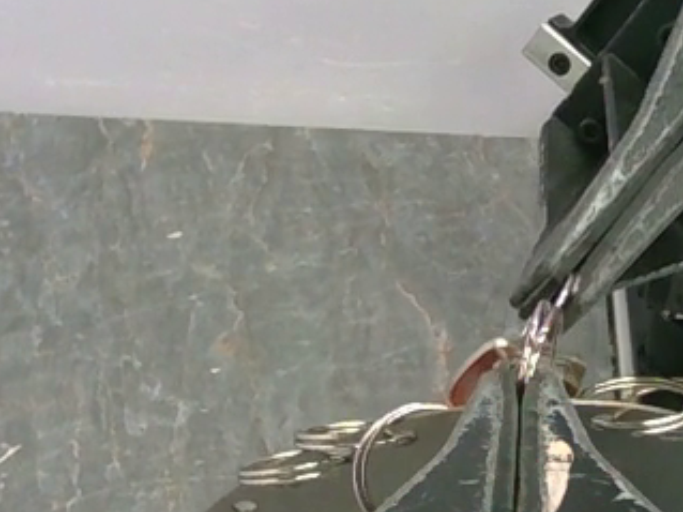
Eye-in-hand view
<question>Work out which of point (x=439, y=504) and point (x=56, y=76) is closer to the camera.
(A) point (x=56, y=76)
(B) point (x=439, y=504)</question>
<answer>(B)</answer>
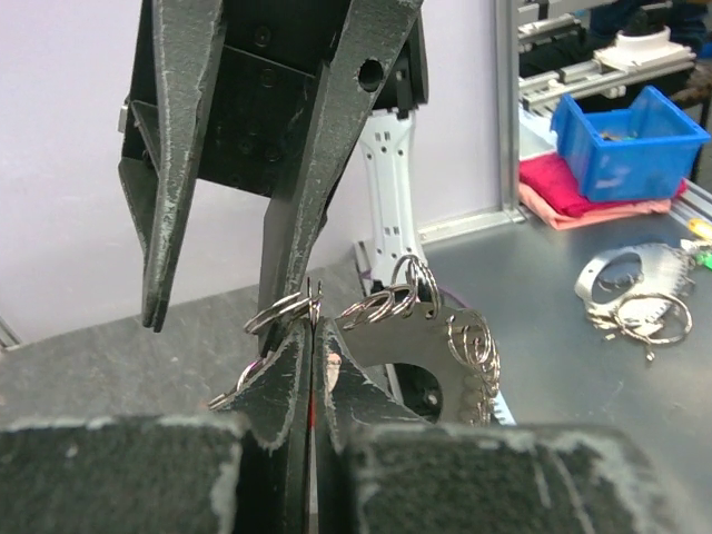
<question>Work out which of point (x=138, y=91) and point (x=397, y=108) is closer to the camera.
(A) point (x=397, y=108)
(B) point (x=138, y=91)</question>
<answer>(B)</answer>
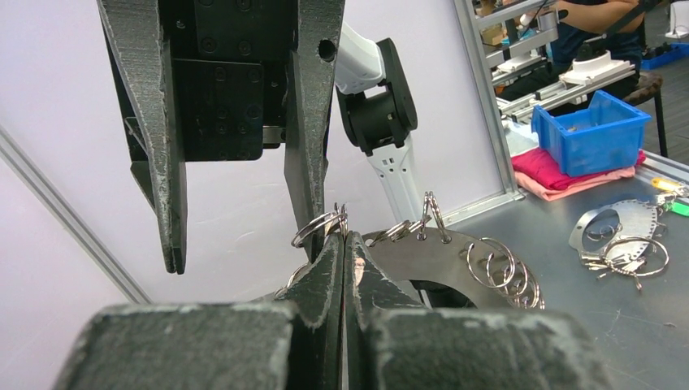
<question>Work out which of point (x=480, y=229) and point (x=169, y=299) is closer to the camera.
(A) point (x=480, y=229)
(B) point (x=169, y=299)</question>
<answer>(A)</answer>
